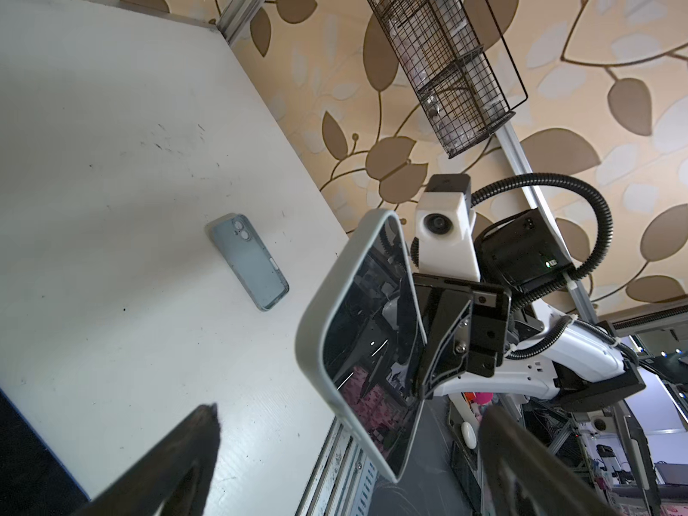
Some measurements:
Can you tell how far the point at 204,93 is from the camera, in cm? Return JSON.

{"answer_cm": 54.1}

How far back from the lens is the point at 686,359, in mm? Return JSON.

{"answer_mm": 590}

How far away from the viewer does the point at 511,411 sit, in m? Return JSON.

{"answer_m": 1.167}

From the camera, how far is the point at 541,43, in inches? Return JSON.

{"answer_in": 20.0}

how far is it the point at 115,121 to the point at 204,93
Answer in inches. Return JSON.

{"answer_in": 7.6}

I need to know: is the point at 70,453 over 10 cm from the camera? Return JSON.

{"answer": true}

